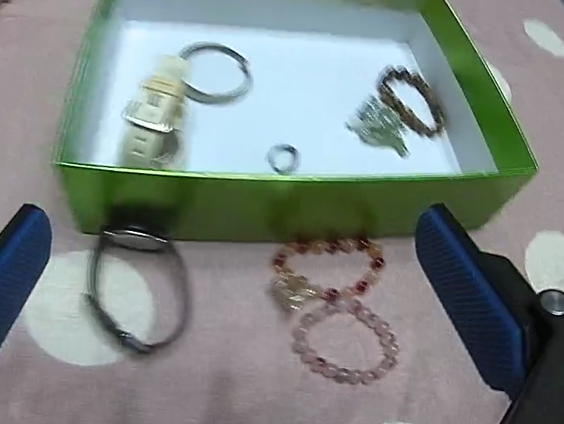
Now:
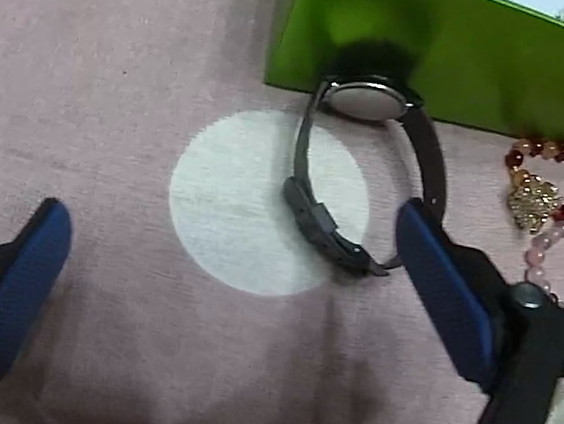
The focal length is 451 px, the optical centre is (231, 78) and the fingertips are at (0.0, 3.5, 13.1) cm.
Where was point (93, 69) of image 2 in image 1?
out of view
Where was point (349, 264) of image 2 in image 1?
[134, 345]
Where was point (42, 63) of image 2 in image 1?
out of view
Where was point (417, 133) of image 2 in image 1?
[176, 257]
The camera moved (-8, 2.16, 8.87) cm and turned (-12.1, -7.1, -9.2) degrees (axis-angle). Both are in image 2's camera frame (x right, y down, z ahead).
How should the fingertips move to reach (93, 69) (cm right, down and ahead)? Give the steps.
Same point in image 1: out of view, so can't triangulate
Depth by eye ~ 17.1 cm
Right of the camera ~ -5.4 cm
Down from the camera ~ -0.4 cm
From the fingertips = (right, down, depth) - fingertips = (-5.4, -0.4, 17.1) - (0.0, 3.5, 13.1) = (-5.4, -3.9, 4.0) cm
Between the fingers? no
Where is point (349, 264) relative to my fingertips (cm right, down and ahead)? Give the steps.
Same point in image 1: (134, 345)
Lens distortion: too large to triangulate
Depth by eye ~ 13.7 cm
Right of the camera ~ 3.9 cm
Down from the camera ~ 6.2 cm
From the fingertips = (right, down, depth) - fingertips = (3.9, 6.2, 13.7) - (0.0, 3.5, 13.1) = (3.9, 2.7, 0.6) cm
Between the fingers? no
